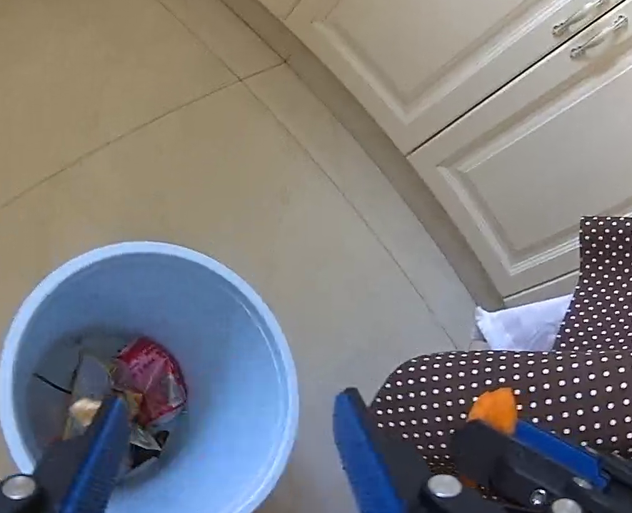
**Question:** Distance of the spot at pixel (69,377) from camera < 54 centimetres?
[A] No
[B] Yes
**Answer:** [B]

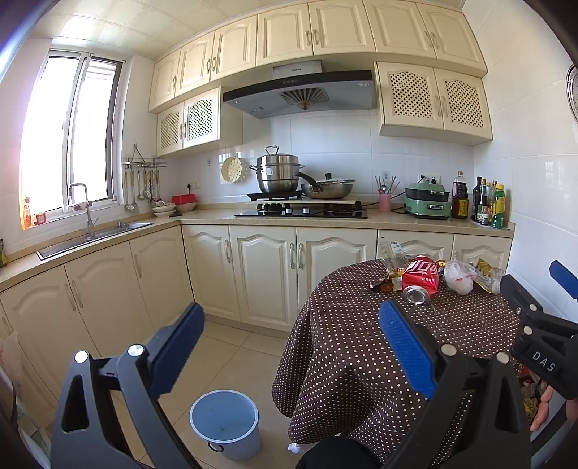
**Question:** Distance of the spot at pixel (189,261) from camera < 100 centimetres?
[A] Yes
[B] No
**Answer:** [B]

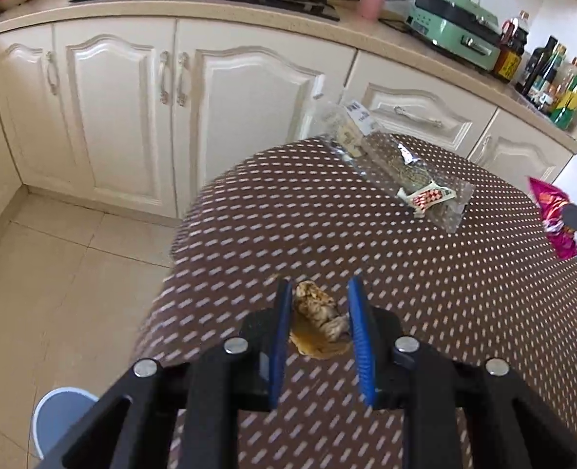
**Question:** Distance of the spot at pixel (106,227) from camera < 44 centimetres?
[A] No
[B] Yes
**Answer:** [A]

